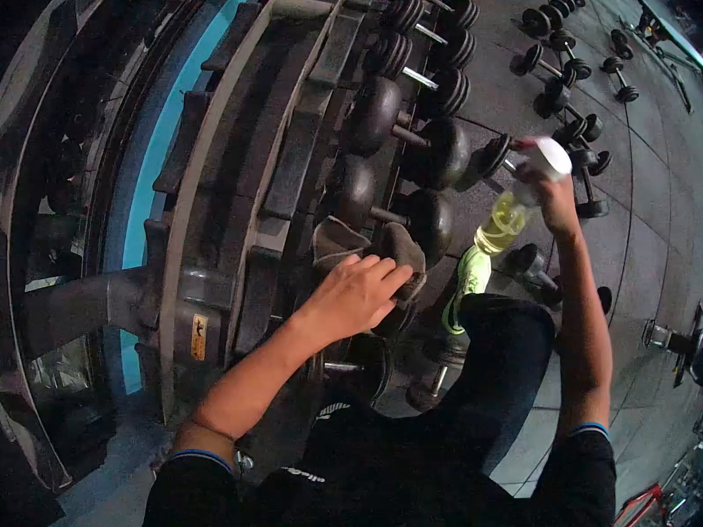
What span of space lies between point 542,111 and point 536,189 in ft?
2.900

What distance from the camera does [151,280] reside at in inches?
12.76

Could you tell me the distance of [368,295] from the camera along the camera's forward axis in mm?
324

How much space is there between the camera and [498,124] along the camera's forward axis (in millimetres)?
857

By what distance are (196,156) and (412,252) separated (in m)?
0.346

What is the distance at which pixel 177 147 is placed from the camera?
31.9 centimetres

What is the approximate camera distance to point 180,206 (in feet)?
1.036

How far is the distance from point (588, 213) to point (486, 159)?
1.578 feet

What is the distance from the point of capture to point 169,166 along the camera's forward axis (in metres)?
0.318

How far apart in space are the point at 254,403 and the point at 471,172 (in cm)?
89.6

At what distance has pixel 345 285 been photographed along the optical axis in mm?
331

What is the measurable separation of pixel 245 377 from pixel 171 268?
190 millimetres

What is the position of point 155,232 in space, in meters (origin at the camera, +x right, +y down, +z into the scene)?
(-0.276, -0.045, 0.313)

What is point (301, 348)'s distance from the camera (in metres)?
0.314

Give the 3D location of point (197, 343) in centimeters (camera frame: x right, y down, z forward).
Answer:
(-25.3, 13.0, 38.5)

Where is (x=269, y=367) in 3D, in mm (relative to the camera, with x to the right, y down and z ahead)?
(-100, 126, 306)

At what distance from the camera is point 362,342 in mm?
736

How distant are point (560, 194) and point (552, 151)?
56mm
